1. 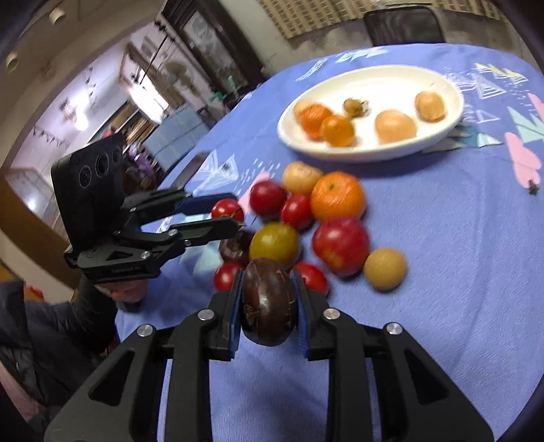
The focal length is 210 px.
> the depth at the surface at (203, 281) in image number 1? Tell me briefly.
Around 0.211m.
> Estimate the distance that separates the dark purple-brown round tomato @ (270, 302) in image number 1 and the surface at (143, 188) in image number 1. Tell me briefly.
3.212m
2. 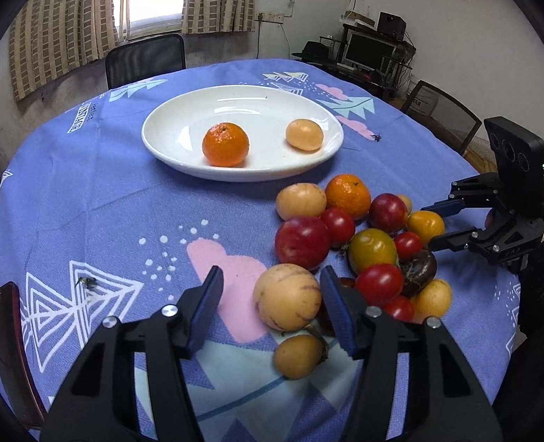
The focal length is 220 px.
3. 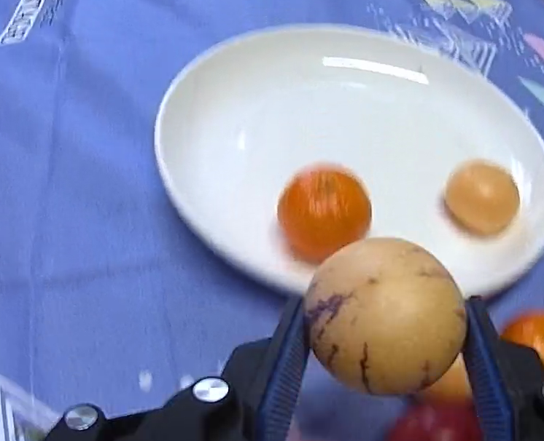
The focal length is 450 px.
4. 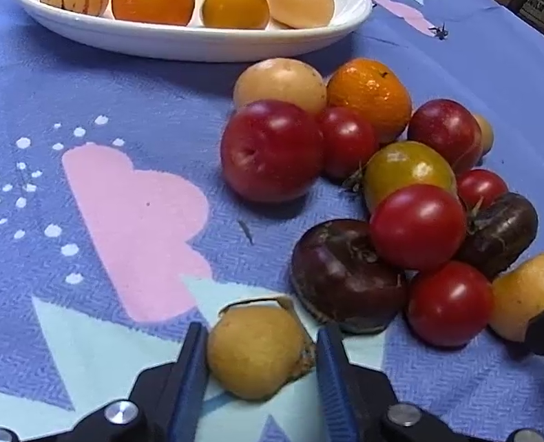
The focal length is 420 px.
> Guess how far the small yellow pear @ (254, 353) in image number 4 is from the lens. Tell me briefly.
Somewhere near 0.106m.
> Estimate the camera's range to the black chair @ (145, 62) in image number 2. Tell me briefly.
About 0.712m.
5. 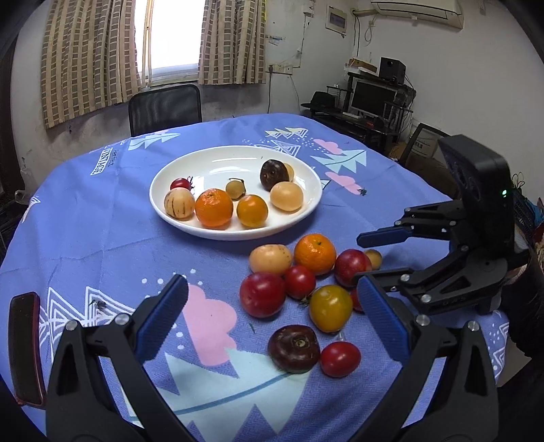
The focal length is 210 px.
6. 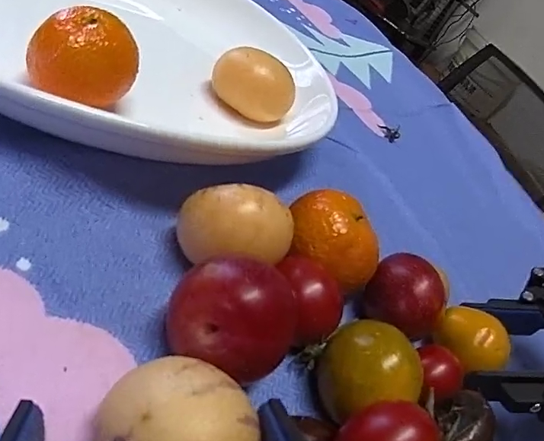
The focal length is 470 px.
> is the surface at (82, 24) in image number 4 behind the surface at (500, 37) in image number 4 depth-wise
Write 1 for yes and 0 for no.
0
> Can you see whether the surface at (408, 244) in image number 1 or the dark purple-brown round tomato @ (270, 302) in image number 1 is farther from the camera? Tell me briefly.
The surface at (408, 244) in image number 1, by depth.
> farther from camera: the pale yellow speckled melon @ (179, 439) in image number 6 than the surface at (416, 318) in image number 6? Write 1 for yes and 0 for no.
0
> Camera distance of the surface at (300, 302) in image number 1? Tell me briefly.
Around 0.087m.
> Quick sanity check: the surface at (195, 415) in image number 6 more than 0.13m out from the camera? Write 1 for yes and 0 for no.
0
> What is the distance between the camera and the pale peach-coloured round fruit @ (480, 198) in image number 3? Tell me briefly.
0.229m from the camera.
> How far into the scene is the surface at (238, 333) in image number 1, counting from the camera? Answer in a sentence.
It's about 0.080m away.
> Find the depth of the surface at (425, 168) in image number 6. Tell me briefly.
Somewhere near 0.370m.
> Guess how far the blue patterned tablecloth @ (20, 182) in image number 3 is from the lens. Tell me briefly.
Roughly 0.256m from the viewpoint.
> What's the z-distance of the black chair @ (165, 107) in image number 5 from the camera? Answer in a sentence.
It's roughly 0.942m from the lens.
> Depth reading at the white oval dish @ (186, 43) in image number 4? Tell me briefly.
0.180m from the camera.
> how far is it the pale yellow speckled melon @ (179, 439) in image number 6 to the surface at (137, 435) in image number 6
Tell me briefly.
Straight line: 0.010m.
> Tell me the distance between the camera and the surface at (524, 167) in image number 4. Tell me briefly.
Estimated at 0.236m.
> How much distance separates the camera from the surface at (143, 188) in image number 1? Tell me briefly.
Around 2.646m.
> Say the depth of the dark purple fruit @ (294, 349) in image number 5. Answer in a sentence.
I'd say 0.131m.
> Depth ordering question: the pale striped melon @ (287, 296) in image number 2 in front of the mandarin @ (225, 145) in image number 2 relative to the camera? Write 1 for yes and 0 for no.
1
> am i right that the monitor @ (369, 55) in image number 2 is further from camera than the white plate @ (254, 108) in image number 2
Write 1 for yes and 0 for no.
1
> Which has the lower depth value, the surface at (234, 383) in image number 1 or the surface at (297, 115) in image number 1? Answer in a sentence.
Pretty sure it's the surface at (234, 383) in image number 1.
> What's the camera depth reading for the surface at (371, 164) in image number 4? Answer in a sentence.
Its depth is about 0.166m.
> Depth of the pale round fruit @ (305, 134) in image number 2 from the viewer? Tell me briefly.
Roughly 0.229m.
